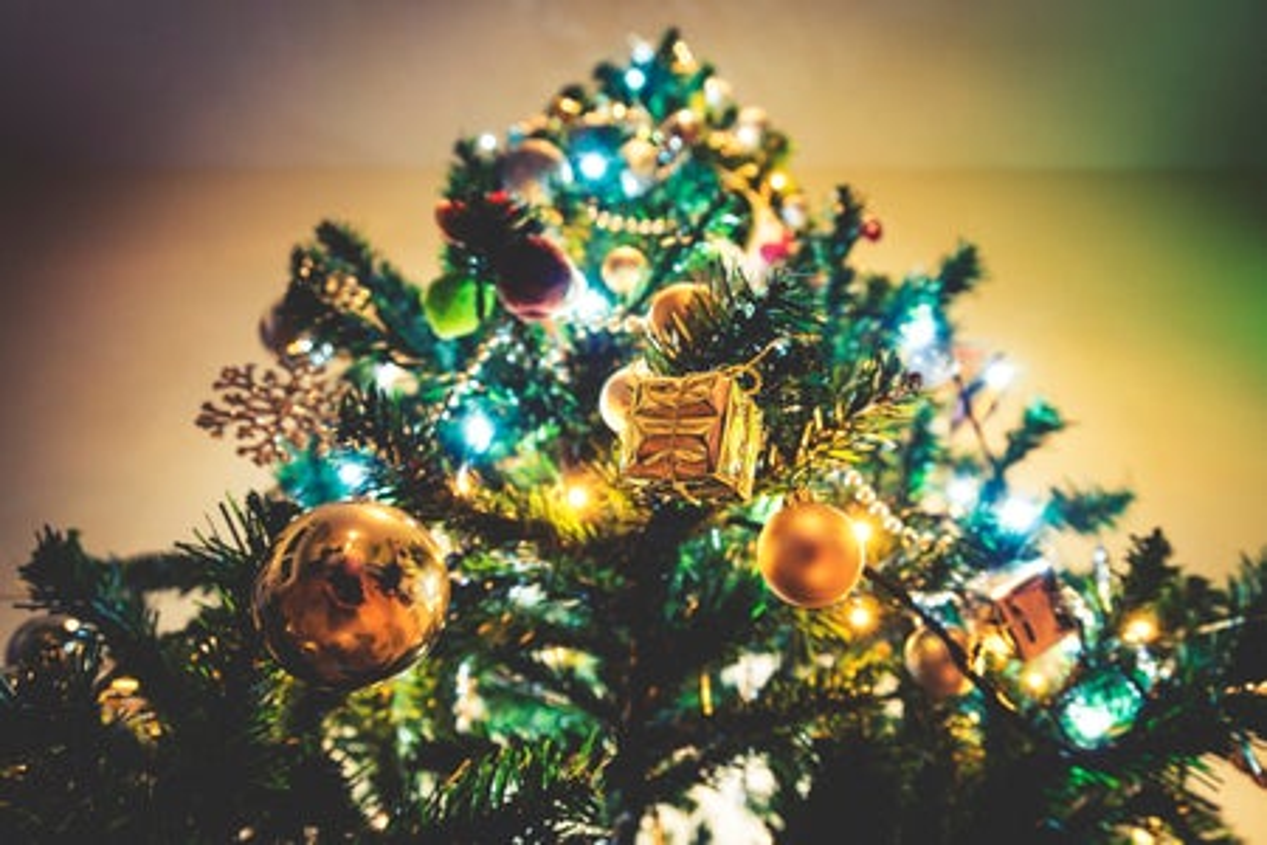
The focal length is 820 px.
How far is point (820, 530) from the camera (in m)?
0.305
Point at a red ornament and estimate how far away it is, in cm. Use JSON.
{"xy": [533, 277], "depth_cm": 38.2}
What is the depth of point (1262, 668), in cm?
29.6
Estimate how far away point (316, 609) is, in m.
0.242
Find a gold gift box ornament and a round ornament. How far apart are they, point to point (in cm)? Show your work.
Gold gift box ornament: pixel (694, 435), depth ≈ 26.3 cm
Round ornament: pixel (350, 595), depth ≈ 24.8 cm
Gap in the image plane ≈ 11.5 cm
Depth gap = 26.3 - 24.8 = 1.5 cm
Straight-line distance = √(gap in the image plane² + depth gap²) = √(11.5² + 1.5²) = 11.6 cm
